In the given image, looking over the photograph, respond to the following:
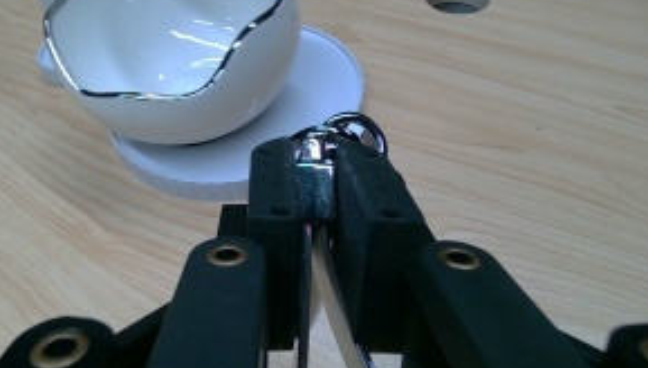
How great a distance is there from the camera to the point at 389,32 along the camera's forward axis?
0.375m

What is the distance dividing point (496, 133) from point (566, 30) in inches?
5.12

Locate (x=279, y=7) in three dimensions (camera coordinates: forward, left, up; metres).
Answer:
(0.232, 0.022, 0.085)

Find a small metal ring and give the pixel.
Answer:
[355, 131]

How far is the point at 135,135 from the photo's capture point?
0.812ft

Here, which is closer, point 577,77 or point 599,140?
point 599,140

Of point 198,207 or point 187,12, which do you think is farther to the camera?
point 187,12

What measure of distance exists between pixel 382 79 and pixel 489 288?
284 mm

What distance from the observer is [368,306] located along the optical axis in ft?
0.267

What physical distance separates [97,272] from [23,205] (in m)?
0.076

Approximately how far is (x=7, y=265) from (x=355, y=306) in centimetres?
23.8

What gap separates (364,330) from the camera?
0.271ft

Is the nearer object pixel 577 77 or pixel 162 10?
pixel 162 10

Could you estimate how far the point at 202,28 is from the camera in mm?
309

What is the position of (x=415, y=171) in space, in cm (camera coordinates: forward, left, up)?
(28.2, -5.1, 0.7)

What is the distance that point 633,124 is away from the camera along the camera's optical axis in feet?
0.994

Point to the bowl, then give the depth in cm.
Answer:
(173, 19), 30.8 cm

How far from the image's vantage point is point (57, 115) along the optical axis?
1.063 feet

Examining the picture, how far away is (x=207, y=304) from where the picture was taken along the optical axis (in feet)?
0.201
